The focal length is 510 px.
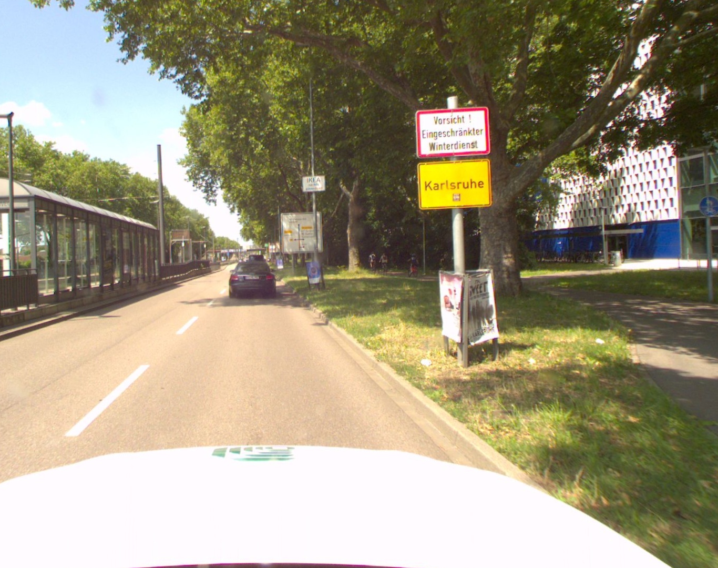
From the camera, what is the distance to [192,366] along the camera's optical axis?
7283mm

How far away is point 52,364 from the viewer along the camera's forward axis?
6994 mm

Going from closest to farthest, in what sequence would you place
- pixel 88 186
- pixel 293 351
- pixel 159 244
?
pixel 293 351, pixel 159 244, pixel 88 186

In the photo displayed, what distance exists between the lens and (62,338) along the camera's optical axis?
9592 mm

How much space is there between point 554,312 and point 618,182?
40907 millimetres

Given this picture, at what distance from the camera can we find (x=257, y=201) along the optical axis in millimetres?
54448

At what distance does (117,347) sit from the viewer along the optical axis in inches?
341

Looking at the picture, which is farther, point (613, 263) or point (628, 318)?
point (613, 263)

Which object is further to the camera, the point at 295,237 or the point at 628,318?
the point at 295,237

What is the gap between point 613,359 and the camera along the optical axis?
7785mm

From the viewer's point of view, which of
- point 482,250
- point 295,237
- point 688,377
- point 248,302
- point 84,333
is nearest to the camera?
point 688,377

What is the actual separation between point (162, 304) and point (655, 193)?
136ft

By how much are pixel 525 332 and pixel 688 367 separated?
2551mm

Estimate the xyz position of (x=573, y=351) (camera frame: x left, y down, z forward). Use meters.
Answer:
(-2.93, 0.93, 8.36)

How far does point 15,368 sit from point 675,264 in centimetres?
4056

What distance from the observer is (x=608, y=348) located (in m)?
8.71

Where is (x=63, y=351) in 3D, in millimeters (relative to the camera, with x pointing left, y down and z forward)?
(5196, 1206, 8108)

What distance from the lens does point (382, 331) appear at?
10283 mm

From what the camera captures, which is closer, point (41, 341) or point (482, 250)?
point (41, 341)

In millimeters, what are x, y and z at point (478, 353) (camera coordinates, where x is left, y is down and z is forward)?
(-1477, 897, 7457)

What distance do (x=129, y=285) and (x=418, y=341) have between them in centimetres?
1616

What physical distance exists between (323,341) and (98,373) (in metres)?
4.36

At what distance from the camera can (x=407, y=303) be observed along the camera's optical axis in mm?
15283
